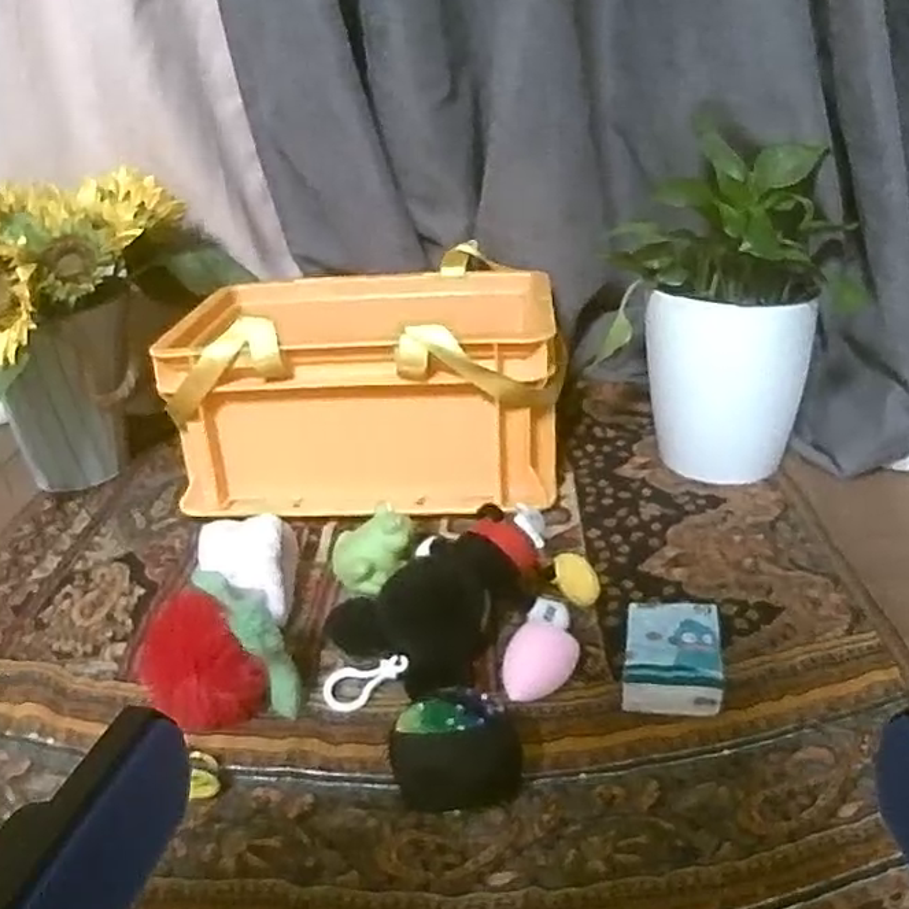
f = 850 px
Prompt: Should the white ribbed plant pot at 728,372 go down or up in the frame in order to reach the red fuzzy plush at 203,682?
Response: down

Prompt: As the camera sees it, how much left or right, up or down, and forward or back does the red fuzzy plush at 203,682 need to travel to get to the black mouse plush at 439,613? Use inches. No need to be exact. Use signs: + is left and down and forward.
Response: -5, -1, 2

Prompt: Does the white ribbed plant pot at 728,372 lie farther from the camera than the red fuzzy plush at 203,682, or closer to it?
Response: farther

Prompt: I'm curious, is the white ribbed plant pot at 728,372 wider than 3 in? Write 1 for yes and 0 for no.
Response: 1

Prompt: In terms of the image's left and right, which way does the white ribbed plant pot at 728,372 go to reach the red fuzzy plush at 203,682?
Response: left

